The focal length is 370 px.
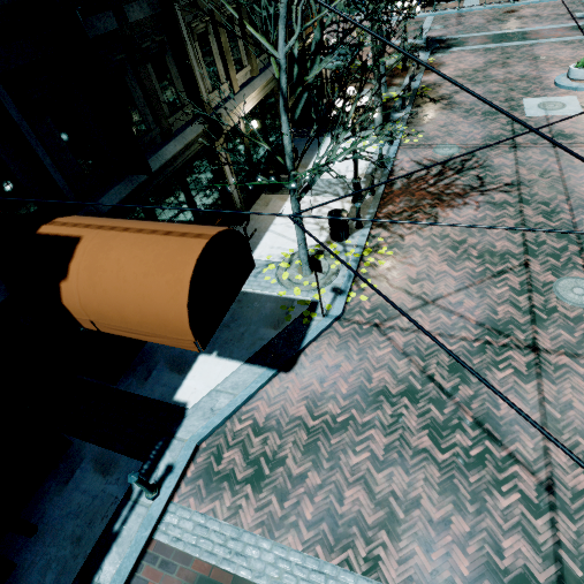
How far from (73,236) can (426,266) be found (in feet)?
27.6

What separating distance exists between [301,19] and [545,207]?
9320 millimetres

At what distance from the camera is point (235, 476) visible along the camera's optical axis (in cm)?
714

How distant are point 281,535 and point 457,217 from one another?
9.92 metres

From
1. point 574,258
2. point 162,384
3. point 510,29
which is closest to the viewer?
point 162,384

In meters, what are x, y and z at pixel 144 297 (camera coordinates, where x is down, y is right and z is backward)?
(0.08, -2.03, -5.15)

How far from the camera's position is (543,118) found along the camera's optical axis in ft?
49.6

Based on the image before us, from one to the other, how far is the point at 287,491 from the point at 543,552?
161 inches

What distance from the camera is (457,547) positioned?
226 inches

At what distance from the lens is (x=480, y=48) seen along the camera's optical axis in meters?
22.9

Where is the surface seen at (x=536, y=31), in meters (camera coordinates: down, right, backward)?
(-16.92, 15.89, -23.48)

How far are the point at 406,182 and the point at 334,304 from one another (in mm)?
6564

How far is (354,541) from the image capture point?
605cm

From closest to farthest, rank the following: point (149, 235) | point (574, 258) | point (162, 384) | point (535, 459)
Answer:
point (149, 235), point (535, 459), point (162, 384), point (574, 258)

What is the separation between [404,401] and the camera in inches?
298

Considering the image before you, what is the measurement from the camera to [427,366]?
803 centimetres

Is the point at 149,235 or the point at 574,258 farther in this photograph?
the point at 574,258

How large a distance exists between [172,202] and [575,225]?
11.4m

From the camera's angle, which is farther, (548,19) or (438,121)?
(548,19)

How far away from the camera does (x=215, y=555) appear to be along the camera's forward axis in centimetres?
627

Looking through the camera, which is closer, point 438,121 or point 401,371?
point 401,371

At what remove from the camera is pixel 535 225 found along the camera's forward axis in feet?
34.8

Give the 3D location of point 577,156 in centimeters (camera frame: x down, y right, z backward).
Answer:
(-102, 215, -271)
